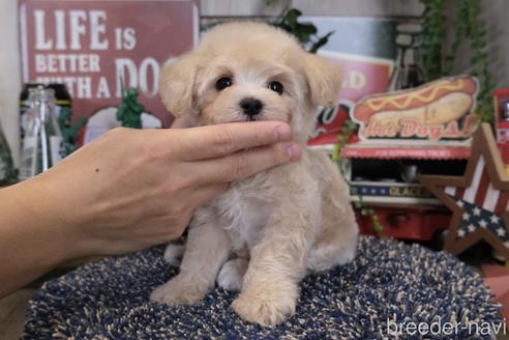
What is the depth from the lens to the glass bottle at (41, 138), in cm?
48.6
